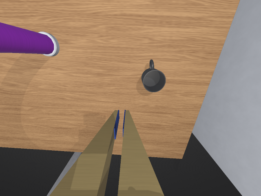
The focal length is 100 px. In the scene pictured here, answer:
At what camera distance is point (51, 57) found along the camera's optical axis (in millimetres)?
430

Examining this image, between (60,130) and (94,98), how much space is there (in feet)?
1.08

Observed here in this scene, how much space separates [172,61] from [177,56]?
25 mm

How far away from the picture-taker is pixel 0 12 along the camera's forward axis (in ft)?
1.22

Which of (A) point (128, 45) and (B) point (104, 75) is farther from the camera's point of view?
(B) point (104, 75)

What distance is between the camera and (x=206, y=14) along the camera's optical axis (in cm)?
35.5

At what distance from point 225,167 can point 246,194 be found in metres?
0.12

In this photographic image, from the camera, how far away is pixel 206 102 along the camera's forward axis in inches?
29.43

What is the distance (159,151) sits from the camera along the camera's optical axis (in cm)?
62.4

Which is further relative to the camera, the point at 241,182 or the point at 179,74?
the point at 241,182

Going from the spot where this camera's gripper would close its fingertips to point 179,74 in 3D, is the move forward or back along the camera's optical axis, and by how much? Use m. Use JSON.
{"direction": "forward", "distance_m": 0.308}

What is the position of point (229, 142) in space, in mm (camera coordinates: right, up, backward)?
(584, -265, -565)

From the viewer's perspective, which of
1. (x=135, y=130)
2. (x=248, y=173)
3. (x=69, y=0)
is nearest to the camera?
(x=135, y=130)

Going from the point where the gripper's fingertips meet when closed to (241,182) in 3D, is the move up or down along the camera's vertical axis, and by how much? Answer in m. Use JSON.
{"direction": "down", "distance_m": 0.414}

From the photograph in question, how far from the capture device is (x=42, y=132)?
59.6 cm

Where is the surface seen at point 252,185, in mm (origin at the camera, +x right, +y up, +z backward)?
(573, -414, -449)

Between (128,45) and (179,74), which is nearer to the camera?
(128,45)

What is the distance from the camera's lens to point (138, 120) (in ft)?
1.77

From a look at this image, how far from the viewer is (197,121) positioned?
840 millimetres

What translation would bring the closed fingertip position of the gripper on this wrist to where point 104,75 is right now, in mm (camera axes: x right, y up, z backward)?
(-111, 127, -322)

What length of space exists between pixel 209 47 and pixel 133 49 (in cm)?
31.3

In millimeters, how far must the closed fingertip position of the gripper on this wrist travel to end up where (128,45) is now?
364

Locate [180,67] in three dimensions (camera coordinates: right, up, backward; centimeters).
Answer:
(22.6, 13.4, -42.7)

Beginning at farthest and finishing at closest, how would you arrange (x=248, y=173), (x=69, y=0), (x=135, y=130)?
(x=248, y=173) → (x=69, y=0) → (x=135, y=130)

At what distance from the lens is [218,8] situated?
347mm

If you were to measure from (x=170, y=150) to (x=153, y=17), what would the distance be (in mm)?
716

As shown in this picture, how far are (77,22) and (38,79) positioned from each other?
13.12 inches
